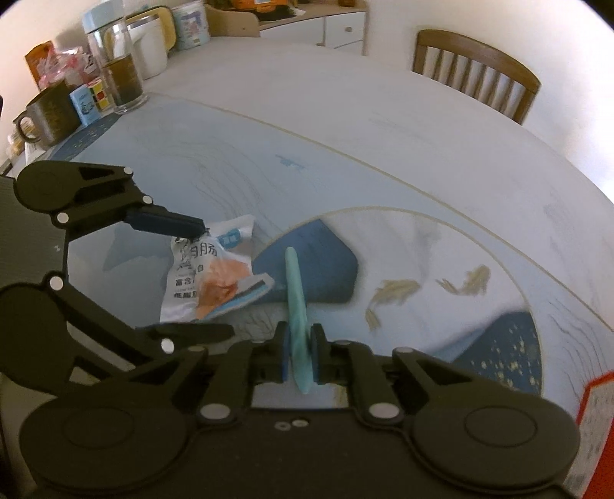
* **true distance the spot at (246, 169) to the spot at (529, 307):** 0.28 m
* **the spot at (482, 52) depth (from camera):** 0.60 m
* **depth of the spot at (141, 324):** 0.18 m
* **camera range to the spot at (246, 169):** 0.26 m
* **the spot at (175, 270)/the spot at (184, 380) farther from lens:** the spot at (175, 270)
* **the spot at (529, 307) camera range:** 0.18 m
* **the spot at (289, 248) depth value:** 0.21 m
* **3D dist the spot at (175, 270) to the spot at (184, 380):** 0.13 m
